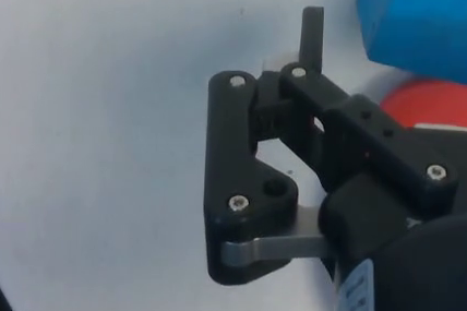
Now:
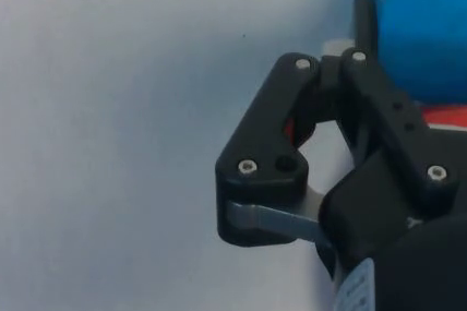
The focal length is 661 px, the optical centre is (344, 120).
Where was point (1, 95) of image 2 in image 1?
[11, 66]
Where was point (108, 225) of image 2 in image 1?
[112, 194]
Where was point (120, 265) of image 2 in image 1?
[124, 234]
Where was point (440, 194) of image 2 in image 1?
moved
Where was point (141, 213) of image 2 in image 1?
[144, 183]
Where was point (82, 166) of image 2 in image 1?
[87, 136]
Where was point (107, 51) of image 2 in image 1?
[112, 24]
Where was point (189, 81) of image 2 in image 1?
[190, 54]
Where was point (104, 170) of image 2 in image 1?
[108, 141]
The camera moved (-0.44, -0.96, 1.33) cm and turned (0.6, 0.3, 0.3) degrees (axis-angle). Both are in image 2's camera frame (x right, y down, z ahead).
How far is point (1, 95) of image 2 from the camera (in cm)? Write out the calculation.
Same point in image 1: (11, 66)
Lens distortion: small
Corrected for the turn = (11, 66) rotated by (-0.6, -0.3, -0.3) degrees = (7, 75)
Disparity in y = 75 - 95 = -20 px
Pixels from centre = 75 - 120 = -45 px
Depth = (focal length * move down - pixels from centre * move ahead) / disparity = (661 * (-0.96) - (-45) * 1.33) / (-20) = (-634.56 - (-59.85)) / (-20) = -574.71 / (-20) = 28.7 cm
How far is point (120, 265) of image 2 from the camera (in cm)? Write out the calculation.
Same point in image 1: (124, 234)
Lens distortion: small
Corrected for the turn = (124, 234) rotated by (-0.6, -0.3, -0.3) degrees = (120, 243)
Disparity in y = 243 - 265 = -22 px
Pixels from centre = 243 - 120 = 123 px
Depth = (focal length * move down - pixels from centre * move ahead) / disparity = (661 * (-0.96) - 123 * 1.33) / (-22) = (-634.56 - 163.59) / (-22) = -798.15 / (-22) = 36.3 cm
